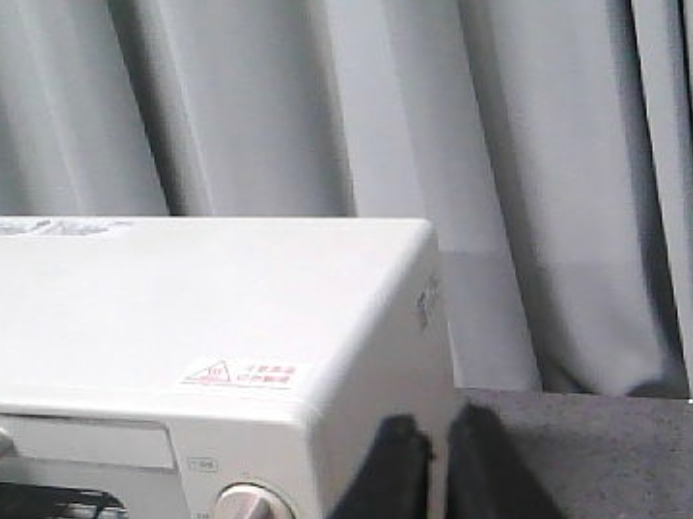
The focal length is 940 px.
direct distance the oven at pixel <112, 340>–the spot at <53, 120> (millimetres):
357
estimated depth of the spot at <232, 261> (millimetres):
535
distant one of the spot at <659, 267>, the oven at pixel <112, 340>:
spot at <659, 267>
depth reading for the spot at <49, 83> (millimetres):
748
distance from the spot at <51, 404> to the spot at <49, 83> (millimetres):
390
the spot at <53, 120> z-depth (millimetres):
768
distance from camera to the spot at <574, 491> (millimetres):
616
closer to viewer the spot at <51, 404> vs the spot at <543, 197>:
spot at <51, 404>
